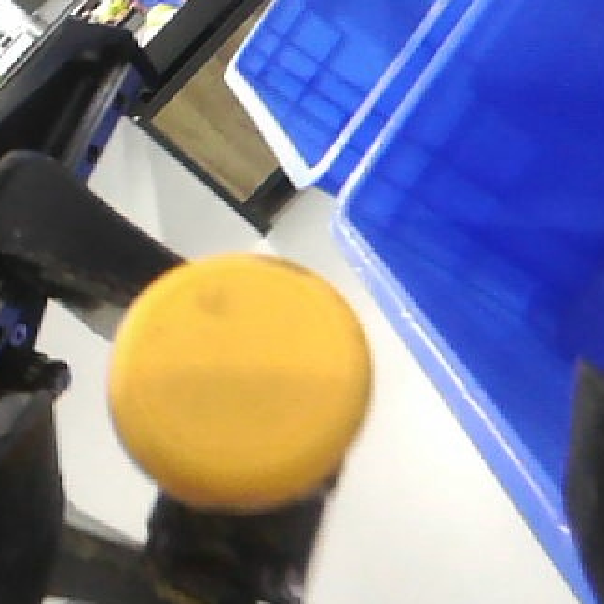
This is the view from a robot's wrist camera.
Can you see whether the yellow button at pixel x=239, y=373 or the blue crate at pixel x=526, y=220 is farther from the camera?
The blue crate

